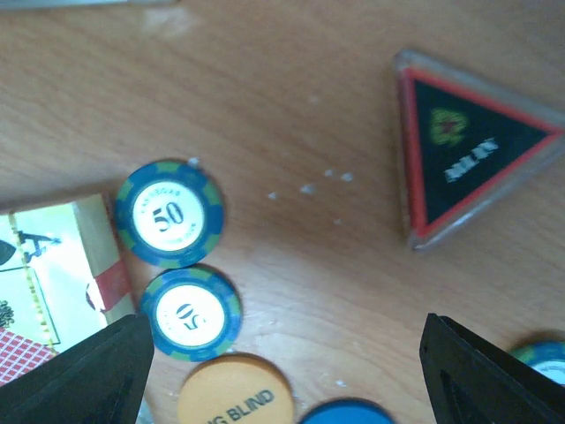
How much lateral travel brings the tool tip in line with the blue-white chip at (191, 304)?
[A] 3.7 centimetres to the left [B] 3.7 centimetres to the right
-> [A] 3.7 centimetres to the left
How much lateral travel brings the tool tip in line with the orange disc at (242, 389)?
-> 1.8 centimetres to the left
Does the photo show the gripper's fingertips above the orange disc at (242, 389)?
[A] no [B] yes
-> [B] yes
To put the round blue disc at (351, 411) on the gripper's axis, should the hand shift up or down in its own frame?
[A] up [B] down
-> [B] down
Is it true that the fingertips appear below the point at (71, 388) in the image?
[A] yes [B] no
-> [B] no
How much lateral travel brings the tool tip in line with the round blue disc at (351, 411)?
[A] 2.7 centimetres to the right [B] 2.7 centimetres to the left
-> [A] 2.7 centimetres to the right
